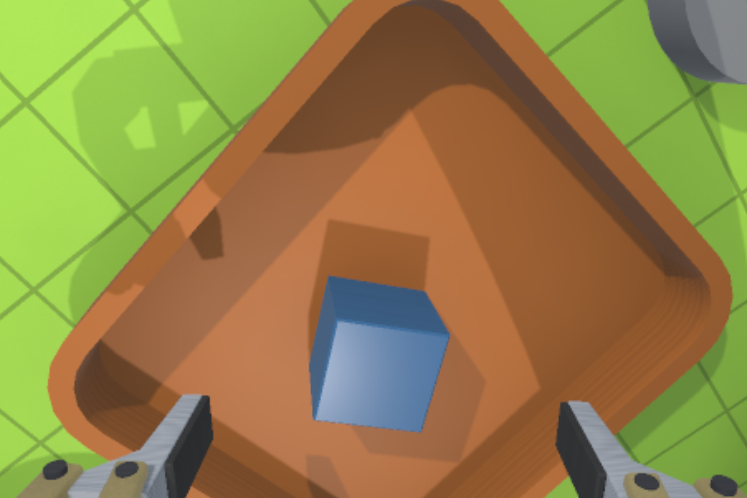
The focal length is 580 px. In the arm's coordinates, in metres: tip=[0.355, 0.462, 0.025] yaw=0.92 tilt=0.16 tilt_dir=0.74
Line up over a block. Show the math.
Block: pixel (375, 354)
Where the gripper would land: (369, 367)
Offset right in the image ~ 0.002 m
Offset up in the image ~ 0.004 m
Image right, in the arm's axes = (cos(yaw), sin(yaw)) = (cos(0.92), sin(0.92)) = (0.606, 0.796)
Image up, in the arm's axes = (-sin(yaw), cos(yaw)) = (-0.796, 0.606)
Move = offset right * image right + offset up * image up = 0.002 * (0.606, 0.796) + 0.004 * (-0.796, 0.606) = (-0.002, 0.004) m
New position = tip + move = (0.355, 0.462) + (-0.002, 0.004) = (0.353, 0.466) m
Distance to move = sqrt((-0.002)**2 + 0.004**2) = 0.004 m
Lined up already (within 0.02 m)? 0.004 < 0.02, so yes
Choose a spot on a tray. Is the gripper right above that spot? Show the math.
Tray: pixel (413, 204)
Where the gripper would land: (369, 367)
Offset right in the image ~ 0.021 m
Offset up in the image ~ 0.041 m
Image right, in the arm's axes = (cos(yaw), sin(yaw)) = (cos(0.92), sin(0.92)) = (0.606, 0.796)
Image up, in the arm's axes = (-sin(yaw), cos(yaw)) = (-0.796, 0.606)
Move = offset right * image right + offset up * image up = 0.021 * (0.606, 0.796) + 0.041 * (-0.796, 0.606) = (-0.020, 0.042) m
New position = tip + move = (0.355, 0.462) + (-0.020, 0.042) = (0.335, 0.504) m
Distance to move = sqrt((-0.020)**2 + 0.042**2) = 0.047 m
Lined up (within 0.02 m)? 0.047 >= 0.02, so no
